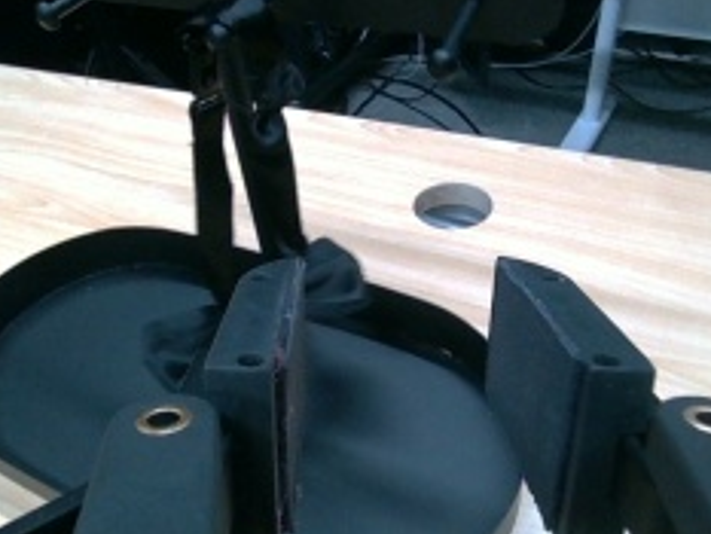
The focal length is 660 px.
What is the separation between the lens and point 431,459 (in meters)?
0.284

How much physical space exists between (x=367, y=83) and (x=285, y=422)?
193.0 cm

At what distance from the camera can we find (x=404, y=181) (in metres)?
0.449

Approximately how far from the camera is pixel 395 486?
0.905 feet

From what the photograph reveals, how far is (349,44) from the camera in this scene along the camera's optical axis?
185.9cm

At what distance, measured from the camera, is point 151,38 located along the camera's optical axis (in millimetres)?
1562

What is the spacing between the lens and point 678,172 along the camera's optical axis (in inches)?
16.88

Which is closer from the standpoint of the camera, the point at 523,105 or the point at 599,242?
the point at 599,242

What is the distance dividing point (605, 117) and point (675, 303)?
4.661ft

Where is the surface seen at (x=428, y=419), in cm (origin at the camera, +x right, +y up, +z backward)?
(3.3, -7.0, -30.0)

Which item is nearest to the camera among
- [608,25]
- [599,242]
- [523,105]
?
[599,242]

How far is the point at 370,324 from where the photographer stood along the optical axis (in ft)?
1.126

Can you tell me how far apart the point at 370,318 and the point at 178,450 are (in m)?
0.277

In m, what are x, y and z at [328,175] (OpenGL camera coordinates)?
(-0.019, 0.063, -0.461)

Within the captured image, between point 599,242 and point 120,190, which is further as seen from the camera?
point 120,190

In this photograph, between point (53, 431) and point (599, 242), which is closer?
point (53, 431)

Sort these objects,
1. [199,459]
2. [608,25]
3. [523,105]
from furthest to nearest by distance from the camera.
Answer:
[523,105] > [608,25] > [199,459]

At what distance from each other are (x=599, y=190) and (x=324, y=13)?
260 millimetres

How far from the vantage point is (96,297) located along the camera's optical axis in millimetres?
385

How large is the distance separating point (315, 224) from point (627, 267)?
185mm

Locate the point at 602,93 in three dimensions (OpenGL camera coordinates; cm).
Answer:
(58.4, 41.1, -159.2)

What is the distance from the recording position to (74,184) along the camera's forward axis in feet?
1.600

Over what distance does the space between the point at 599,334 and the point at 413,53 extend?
2035 millimetres
